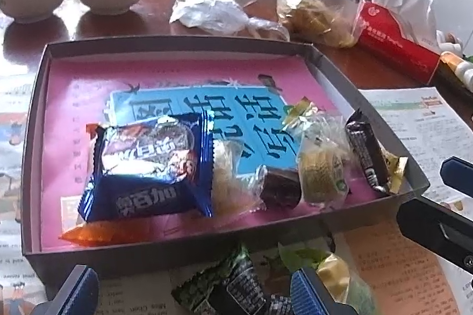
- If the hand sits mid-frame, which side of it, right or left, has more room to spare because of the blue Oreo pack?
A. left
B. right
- B
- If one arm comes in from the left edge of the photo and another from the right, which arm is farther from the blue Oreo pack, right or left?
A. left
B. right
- B
